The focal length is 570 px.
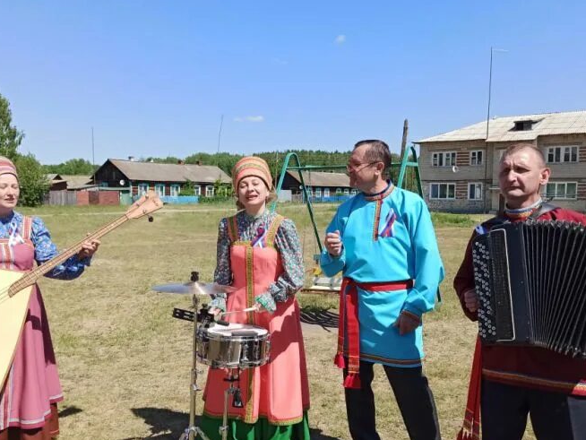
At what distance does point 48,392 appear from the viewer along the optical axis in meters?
4.17

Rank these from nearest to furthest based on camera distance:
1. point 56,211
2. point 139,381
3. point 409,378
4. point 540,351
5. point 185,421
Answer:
1. point 540,351
2. point 409,378
3. point 185,421
4. point 139,381
5. point 56,211

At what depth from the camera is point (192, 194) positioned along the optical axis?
6732cm

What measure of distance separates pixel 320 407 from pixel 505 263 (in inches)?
123

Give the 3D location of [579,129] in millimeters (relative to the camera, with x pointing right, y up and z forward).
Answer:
(19392, 6116, 40130)

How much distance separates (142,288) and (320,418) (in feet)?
22.1

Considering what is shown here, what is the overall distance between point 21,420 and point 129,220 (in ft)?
5.41

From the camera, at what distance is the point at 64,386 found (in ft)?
19.0

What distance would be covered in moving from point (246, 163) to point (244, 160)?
0.06 m

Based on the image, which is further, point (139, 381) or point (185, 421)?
point (139, 381)

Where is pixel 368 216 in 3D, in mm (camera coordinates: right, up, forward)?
(484, 21, 3707)

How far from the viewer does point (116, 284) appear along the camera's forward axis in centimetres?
1127

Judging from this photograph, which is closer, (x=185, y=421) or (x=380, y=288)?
(x=380, y=288)

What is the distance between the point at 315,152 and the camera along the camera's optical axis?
78.9 m

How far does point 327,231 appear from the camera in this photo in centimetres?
386

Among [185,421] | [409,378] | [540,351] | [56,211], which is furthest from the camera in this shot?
[56,211]

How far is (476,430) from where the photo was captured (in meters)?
3.04

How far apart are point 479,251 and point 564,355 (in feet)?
1.91

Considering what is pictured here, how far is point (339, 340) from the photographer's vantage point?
3.73 meters

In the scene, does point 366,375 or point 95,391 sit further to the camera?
point 95,391

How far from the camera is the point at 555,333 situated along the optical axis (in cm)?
258

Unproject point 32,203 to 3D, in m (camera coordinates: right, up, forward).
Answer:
(-22.25, 1.38, 47.72)

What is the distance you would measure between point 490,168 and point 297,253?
40.9m
